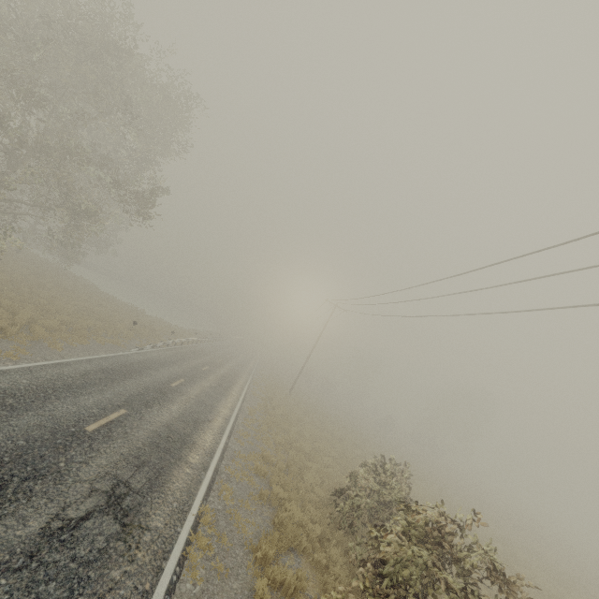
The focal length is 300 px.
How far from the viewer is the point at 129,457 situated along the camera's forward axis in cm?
817

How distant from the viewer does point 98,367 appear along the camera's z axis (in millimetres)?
13188

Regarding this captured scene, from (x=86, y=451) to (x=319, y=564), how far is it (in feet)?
22.9

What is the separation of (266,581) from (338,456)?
14494mm

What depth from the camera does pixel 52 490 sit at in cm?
591

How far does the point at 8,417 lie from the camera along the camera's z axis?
7.23 meters

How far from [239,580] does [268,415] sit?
47.0 feet

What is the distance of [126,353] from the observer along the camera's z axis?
1747 cm

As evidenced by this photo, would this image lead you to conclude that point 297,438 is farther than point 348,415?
No

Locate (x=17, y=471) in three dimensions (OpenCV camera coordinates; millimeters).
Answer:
(-5561, 3385, 5902)

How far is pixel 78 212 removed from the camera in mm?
18281

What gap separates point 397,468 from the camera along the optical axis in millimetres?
13453

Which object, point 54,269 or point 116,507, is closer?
point 116,507

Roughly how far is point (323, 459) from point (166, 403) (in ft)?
31.3

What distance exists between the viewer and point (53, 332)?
15102mm

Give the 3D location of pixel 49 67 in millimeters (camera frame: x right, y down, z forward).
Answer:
(-12611, -11668, 15086)

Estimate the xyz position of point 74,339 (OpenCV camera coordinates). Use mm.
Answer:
(-11726, 2072, 15602)

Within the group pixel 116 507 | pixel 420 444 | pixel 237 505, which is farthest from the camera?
pixel 420 444

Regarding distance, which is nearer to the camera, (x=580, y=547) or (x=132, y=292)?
(x=580, y=547)

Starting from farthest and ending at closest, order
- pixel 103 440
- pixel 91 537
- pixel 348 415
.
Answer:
pixel 348 415 → pixel 103 440 → pixel 91 537
